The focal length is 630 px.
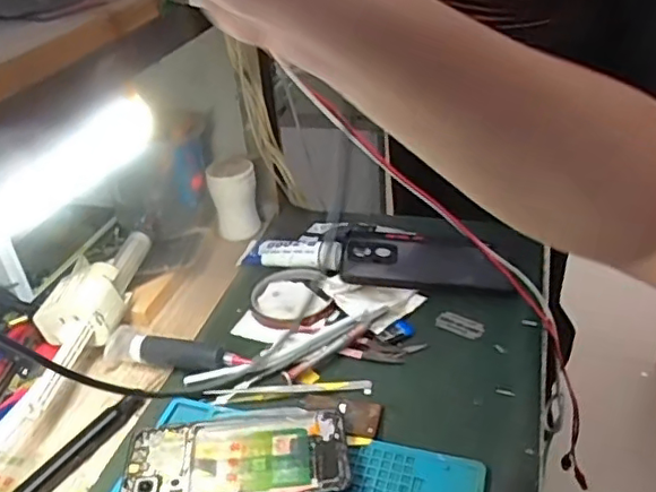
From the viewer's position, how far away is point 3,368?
0.55 m

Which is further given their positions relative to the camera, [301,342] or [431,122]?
[301,342]

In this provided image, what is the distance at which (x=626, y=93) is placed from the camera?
1.023 ft

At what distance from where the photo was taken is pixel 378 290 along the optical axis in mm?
603

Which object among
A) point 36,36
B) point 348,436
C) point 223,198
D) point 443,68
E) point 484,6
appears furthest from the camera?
point 484,6

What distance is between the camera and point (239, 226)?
0.72 meters

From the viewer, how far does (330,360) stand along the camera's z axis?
0.54 metres

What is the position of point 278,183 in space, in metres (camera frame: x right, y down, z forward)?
(-0.058, -0.072, 0.732)

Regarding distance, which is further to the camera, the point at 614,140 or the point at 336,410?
the point at 336,410

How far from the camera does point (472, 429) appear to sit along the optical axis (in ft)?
1.55

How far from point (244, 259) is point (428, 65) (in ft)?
1.46

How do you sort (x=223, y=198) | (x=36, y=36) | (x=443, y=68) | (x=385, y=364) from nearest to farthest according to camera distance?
(x=443, y=68)
(x=36, y=36)
(x=385, y=364)
(x=223, y=198)

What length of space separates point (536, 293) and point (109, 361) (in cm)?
38.3

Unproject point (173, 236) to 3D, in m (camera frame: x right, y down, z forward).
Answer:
(-0.174, -0.010, 0.704)

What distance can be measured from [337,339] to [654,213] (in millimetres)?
308

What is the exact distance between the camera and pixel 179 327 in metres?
0.61

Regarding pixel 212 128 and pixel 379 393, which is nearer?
pixel 379 393

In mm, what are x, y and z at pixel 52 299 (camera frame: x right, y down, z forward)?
(-252, 49, 567)

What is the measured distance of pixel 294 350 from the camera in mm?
554

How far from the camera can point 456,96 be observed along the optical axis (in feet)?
0.89

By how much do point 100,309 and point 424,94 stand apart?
395 mm

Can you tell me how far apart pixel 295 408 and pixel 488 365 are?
162mm

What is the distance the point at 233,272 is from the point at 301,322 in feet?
0.47
